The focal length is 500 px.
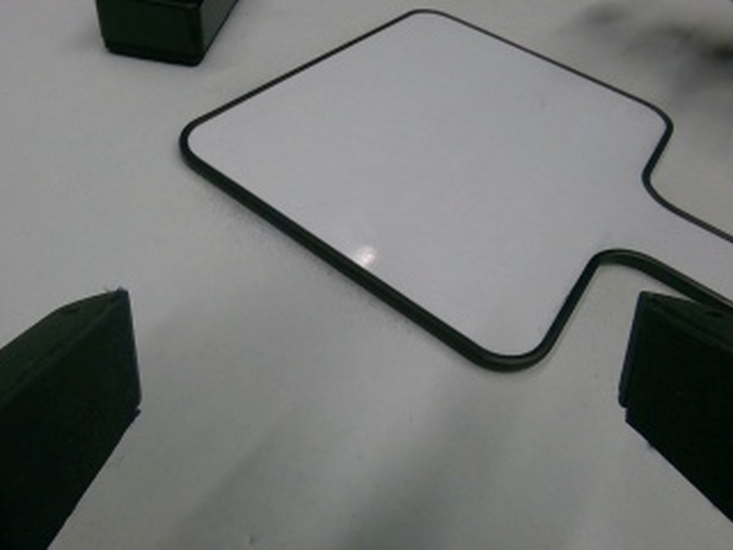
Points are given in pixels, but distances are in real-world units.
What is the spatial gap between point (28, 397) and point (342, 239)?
127mm

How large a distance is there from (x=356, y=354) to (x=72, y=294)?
91mm

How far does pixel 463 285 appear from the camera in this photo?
0.174 m

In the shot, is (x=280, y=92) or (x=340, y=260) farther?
(x=280, y=92)

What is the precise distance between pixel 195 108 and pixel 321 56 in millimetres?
77

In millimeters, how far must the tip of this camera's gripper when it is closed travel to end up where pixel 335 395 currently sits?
42

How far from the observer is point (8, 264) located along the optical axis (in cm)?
15.2

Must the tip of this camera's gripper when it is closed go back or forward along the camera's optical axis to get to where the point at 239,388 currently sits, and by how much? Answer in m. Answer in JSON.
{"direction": "forward", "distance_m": 0.027}

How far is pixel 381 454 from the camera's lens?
0.444ft

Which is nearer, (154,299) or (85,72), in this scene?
(154,299)

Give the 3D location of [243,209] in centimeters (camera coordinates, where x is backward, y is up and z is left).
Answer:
(-18.2, 2.4, 4.6)

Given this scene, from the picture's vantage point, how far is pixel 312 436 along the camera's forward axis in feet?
0.445

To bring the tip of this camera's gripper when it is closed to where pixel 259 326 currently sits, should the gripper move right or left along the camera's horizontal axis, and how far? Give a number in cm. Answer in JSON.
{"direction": "left", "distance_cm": 3.6}

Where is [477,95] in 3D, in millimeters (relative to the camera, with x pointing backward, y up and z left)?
(-256, 91, -56)

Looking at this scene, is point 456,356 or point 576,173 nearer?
point 456,356

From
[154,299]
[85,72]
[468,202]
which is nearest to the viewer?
[154,299]

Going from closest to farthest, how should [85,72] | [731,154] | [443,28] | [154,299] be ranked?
[154,299]
[85,72]
[731,154]
[443,28]

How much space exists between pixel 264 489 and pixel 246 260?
0.076 m

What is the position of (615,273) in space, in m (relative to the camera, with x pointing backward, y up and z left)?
(-0.192, 0.000, -0.093)

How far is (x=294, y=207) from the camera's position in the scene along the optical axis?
18.4 centimetres

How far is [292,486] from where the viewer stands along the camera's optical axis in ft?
0.415

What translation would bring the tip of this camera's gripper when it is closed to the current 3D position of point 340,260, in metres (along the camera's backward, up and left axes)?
(-0.057, 0.013, 0.011)

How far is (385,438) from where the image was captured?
13.9 centimetres

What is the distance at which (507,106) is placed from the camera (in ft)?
0.832

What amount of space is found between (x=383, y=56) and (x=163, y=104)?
12.0 cm

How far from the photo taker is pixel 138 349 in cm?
14.1

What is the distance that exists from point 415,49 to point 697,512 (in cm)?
24.4
